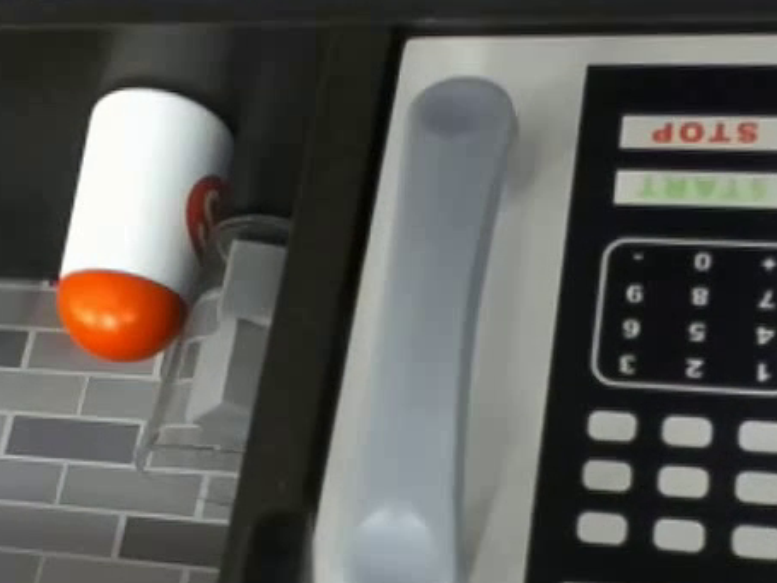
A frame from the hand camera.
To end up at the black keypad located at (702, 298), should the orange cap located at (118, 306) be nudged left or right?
right
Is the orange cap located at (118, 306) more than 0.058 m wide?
no
